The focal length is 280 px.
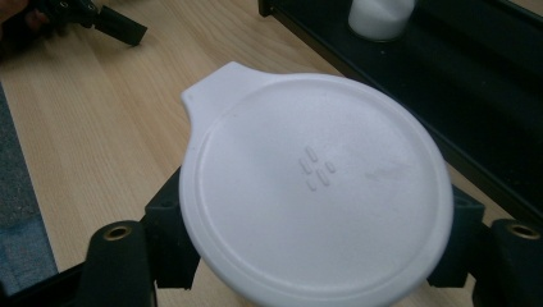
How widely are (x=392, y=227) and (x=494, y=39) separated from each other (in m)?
0.307

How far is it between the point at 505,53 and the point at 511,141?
10.2cm

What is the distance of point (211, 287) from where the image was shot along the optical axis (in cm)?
16.7

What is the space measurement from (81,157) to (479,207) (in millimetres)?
248

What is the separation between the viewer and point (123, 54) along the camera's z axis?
0.277m

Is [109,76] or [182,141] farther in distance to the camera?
[109,76]

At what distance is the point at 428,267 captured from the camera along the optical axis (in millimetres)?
49

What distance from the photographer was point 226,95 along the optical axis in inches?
2.56

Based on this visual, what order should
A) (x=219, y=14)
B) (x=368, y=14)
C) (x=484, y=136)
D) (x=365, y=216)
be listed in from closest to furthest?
(x=365, y=216)
(x=484, y=136)
(x=368, y=14)
(x=219, y=14)

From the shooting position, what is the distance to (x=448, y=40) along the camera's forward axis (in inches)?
10.28

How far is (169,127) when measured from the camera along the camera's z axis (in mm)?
229

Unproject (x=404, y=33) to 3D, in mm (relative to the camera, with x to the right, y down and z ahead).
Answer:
(128, -115, 266)

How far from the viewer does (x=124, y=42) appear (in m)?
0.273

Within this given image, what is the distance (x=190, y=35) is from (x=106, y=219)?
0.199m

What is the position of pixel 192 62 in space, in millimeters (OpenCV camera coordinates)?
(-76, -89, 270)

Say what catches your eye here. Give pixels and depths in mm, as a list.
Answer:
- tabbed lid [314, 186]: 56 mm

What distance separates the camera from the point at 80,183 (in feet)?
0.669

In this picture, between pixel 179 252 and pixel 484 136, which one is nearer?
pixel 179 252
